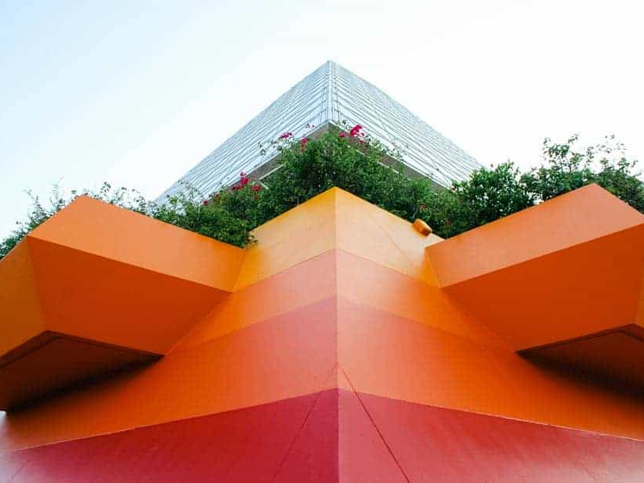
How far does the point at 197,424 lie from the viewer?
12.7ft

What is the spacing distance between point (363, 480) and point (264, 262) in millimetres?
3598

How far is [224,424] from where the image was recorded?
11.8ft

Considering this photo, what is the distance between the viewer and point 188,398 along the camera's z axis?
4382 mm

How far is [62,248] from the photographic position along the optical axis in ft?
15.3

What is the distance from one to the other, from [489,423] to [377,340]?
126cm

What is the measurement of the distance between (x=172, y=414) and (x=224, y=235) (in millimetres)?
2845

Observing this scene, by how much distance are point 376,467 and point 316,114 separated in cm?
1494

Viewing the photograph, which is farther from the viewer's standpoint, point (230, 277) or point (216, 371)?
point (230, 277)

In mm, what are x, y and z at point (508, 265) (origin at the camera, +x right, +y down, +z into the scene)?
(2317, 294, 5242)

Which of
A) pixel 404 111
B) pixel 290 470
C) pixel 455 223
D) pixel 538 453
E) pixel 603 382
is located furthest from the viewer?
pixel 404 111

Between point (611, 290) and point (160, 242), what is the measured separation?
545cm

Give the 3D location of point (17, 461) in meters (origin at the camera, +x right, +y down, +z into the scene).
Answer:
(-4.29, 3.09, 5.79)

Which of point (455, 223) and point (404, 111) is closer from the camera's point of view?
point (455, 223)

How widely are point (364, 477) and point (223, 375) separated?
2054mm

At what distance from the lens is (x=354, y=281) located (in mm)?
4562

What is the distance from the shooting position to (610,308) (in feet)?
15.4

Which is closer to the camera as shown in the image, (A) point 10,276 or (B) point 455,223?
(A) point 10,276

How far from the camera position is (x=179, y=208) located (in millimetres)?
8976

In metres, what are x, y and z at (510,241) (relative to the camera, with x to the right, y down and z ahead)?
(2.44, -0.01, 5.45)

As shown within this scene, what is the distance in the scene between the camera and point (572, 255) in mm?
4791

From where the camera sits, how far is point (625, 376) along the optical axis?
565 centimetres

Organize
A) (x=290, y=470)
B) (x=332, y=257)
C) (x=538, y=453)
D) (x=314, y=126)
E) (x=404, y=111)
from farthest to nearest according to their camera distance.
1. (x=404, y=111)
2. (x=314, y=126)
3. (x=332, y=257)
4. (x=538, y=453)
5. (x=290, y=470)
